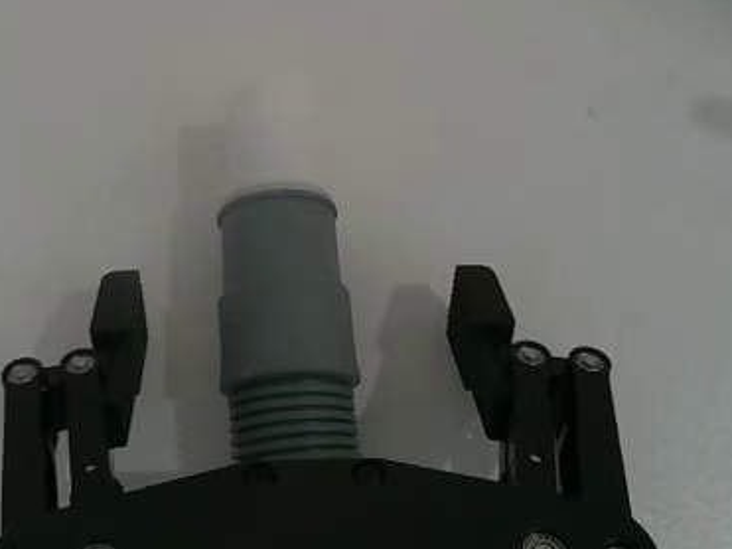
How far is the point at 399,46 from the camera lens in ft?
0.601

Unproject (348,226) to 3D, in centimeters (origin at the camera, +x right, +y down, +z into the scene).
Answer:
(-0.4, -1.0, 16.3)

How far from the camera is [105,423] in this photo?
0.431ft

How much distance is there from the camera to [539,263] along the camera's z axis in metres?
0.171

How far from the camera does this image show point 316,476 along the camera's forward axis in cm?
10.7

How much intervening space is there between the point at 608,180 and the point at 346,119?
61 mm

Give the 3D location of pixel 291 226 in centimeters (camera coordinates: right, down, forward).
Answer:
(-1.4, -0.9, 14.8)

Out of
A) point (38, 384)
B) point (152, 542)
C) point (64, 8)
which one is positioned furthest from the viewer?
point (64, 8)

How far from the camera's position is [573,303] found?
16.9 cm

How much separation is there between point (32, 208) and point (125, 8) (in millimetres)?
54

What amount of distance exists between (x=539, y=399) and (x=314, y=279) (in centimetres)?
4.4

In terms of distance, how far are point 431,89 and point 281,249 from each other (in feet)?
0.198

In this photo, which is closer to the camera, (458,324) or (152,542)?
(152,542)

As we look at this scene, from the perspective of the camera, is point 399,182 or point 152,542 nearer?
point 152,542

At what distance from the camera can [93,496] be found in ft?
0.359

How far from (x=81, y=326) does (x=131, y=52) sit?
0.064 m

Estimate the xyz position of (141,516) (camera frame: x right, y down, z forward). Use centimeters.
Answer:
(-2.8, 3.0, 9.8)

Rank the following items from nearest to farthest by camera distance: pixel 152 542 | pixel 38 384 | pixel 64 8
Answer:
1. pixel 152 542
2. pixel 38 384
3. pixel 64 8

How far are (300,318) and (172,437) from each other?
0.034 meters

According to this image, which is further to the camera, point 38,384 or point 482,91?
point 482,91

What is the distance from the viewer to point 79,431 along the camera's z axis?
0.403ft

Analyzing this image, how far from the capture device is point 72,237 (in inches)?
6.00

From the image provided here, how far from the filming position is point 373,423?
0.150 metres
